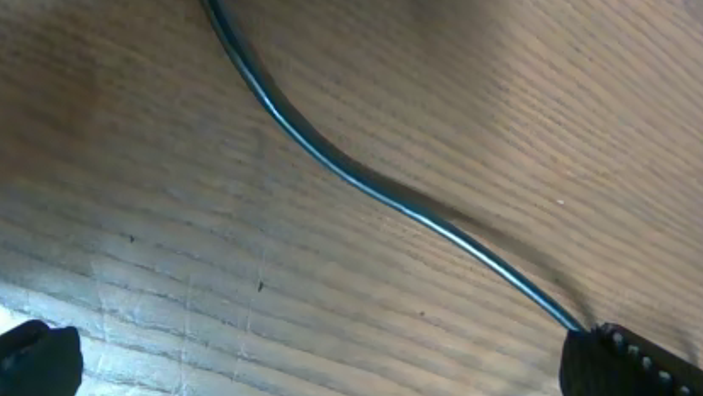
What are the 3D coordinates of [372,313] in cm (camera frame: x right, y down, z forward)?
(0.6, 3.6, 17.8)

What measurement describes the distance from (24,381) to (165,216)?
0.210 ft

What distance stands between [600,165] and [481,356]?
8.1cm

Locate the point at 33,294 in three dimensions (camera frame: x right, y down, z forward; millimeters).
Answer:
(-79, 24, 134)

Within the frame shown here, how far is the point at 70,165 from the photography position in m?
0.130

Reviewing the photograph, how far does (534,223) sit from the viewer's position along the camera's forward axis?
197mm

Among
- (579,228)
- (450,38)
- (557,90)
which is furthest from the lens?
(579,228)

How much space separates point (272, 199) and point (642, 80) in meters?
0.143

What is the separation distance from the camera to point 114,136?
0.133 m

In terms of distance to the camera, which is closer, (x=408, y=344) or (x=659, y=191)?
(x=408, y=344)

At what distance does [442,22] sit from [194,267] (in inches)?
3.94

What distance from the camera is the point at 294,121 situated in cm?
15.0

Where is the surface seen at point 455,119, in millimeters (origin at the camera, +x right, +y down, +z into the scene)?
(32, -25, 173)

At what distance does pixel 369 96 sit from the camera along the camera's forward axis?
158mm

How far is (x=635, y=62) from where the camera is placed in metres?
0.198

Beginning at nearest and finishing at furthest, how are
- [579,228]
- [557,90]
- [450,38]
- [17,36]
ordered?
[17,36], [450,38], [557,90], [579,228]

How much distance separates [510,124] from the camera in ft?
0.597

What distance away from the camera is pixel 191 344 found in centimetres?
15.5

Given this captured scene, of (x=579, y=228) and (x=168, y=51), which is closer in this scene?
(x=168, y=51)

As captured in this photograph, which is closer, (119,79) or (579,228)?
(119,79)

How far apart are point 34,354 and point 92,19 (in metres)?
0.077

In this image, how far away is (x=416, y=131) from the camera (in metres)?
0.168

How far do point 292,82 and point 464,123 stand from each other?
5.8cm
